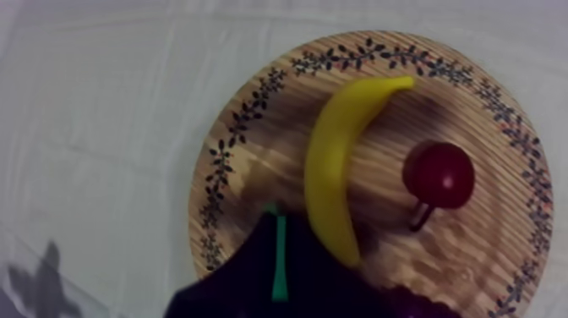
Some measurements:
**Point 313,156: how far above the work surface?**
36 mm

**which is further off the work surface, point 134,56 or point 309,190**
Point 309,190

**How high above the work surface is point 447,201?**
36 mm

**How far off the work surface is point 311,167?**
35 mm

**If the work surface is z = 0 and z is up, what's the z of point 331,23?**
0 mm

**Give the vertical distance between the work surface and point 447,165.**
43 mm

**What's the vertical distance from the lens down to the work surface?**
261 mm

